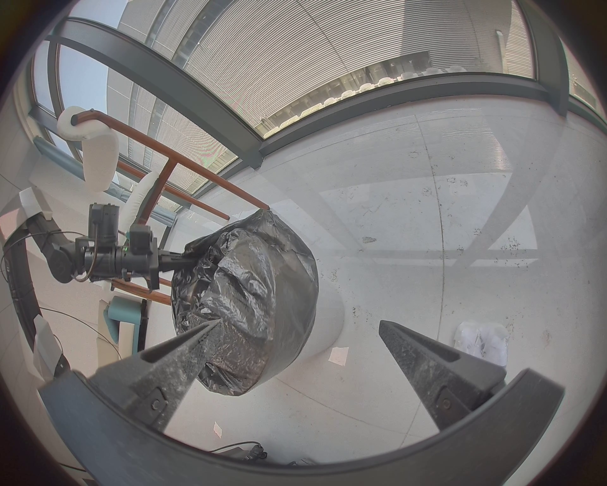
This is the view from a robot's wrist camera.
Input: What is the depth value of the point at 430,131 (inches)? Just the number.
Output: 12.9
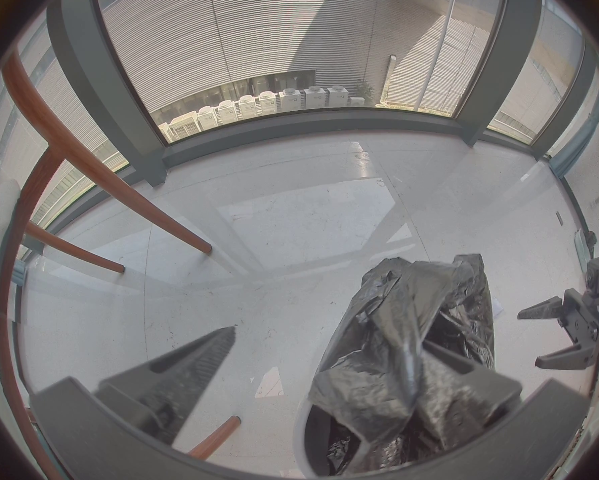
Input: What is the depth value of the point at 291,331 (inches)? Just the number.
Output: 13.4
